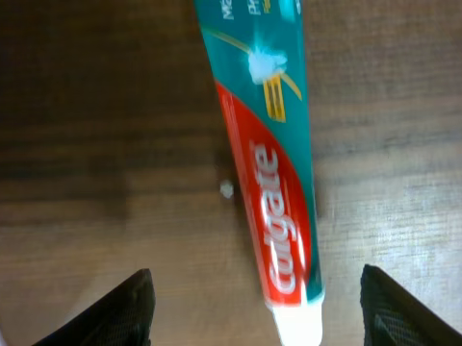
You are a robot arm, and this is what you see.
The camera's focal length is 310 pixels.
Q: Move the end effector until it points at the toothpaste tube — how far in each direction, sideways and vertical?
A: The offset is 2 mm to the right and 71 mm up.
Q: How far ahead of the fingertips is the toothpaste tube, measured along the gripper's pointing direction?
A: Looks like 15 mm.
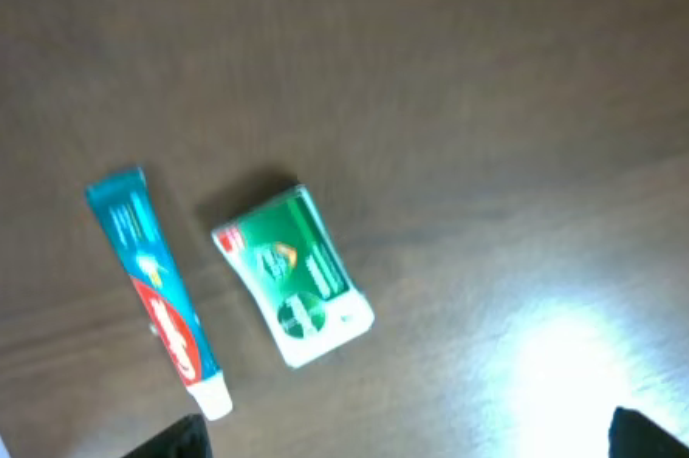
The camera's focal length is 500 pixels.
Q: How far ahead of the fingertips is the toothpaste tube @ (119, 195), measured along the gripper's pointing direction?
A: Looks like 186 mm.
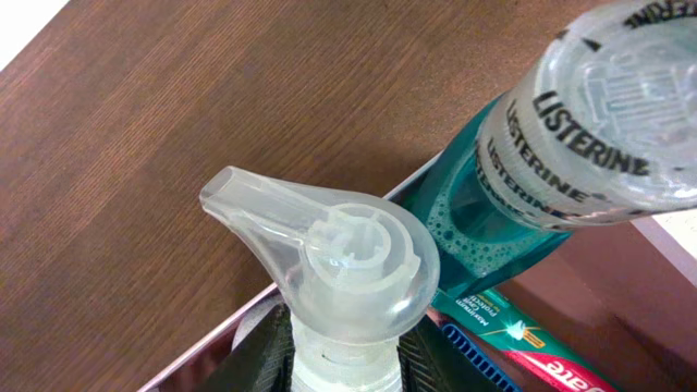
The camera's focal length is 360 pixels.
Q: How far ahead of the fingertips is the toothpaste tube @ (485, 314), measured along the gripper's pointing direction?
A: Looks like 75 mm.
